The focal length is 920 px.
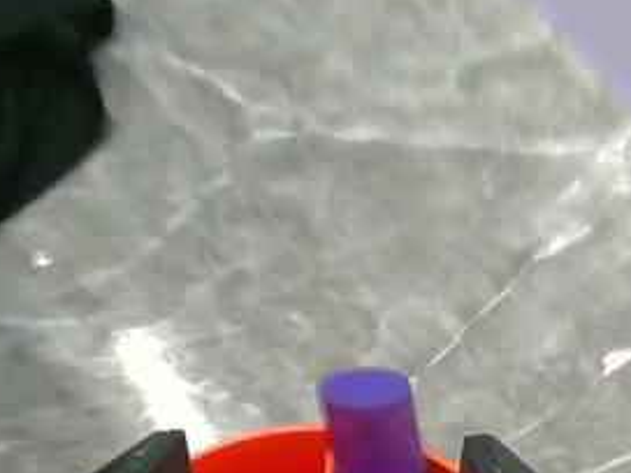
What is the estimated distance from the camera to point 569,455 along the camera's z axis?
0.356 meters

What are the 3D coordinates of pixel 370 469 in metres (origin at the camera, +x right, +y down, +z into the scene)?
(0.015, 0.063, 0.242)

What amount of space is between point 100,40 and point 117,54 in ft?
0.036

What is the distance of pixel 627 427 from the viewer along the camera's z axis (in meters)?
0.362

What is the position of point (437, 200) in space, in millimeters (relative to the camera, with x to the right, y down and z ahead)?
(56, -16, 420)

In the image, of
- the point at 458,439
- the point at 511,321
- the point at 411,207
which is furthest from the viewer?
the point at 411,207

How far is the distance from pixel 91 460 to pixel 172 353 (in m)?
0.055

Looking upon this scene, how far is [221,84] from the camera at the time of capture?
45.8cm

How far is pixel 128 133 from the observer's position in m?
0.444

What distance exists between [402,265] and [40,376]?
0.161m

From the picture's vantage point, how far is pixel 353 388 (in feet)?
0.800

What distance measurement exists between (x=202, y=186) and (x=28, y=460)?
0.473ft

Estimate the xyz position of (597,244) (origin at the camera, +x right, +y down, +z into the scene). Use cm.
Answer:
(12.6, 0.4, 40.6)

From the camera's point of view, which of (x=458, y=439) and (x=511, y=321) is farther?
(x=511, y=321)

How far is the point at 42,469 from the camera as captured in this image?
0.360 m

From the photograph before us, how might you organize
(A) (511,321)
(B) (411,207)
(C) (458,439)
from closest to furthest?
(C) (458,439), (A) (511,321), (B) (411,207)

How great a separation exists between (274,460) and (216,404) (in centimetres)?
10.5

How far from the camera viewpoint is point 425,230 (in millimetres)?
412

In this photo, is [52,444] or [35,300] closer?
[52,444]

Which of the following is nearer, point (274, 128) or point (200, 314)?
point (200, 314)

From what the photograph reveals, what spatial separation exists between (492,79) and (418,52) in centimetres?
4.0

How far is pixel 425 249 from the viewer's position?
40.7 centimetres

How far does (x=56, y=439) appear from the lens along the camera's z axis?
367 mm
